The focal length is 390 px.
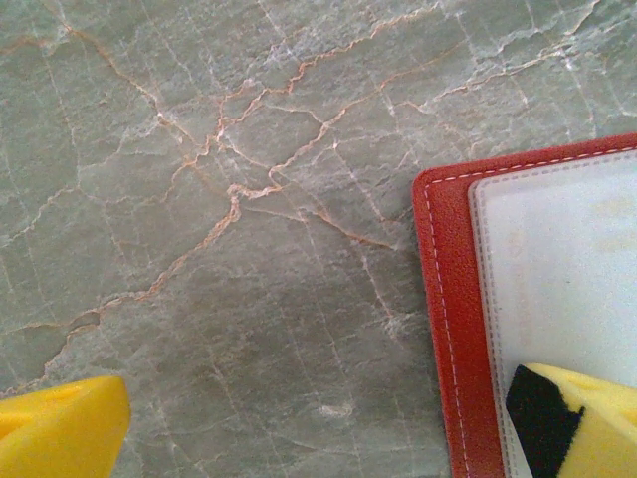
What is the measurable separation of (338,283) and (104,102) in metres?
0.081

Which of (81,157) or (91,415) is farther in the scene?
(81,157)

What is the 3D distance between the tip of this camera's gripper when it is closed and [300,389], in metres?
0.016

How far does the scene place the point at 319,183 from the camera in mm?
102

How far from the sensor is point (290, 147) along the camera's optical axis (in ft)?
0.335

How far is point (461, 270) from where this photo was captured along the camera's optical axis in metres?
0.096

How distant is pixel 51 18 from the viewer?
0.107 metres

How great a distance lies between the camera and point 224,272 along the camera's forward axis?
10.7 cm

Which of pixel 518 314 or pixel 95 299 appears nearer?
pixel 518 314

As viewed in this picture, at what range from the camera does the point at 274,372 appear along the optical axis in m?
0.108

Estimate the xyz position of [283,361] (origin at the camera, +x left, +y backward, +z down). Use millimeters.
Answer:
(8, -108, 34)

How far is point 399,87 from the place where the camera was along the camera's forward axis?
0.097 meters

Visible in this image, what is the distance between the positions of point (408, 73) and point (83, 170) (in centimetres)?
9.2

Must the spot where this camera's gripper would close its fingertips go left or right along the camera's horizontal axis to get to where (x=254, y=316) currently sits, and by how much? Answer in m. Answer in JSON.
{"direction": "left", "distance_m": 0.017}

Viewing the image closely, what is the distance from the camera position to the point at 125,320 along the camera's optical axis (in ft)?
0.369

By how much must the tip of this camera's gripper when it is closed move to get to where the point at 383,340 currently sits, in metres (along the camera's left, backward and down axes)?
(-0.017, -0.010, -0.008)

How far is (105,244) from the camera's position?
0.364 ft

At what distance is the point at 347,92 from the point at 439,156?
0.028m

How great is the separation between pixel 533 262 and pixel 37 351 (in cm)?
14.0

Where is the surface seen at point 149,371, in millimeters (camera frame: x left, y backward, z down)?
(48, -113, 38)

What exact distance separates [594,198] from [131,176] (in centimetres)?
11.6

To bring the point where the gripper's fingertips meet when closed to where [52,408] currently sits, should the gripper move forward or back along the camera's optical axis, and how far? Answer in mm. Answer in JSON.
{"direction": "back", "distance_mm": 21}

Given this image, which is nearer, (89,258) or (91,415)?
(91,415)

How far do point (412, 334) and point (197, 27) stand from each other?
0.322 ft

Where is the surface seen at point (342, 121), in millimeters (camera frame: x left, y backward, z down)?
(-7, -100, -30)
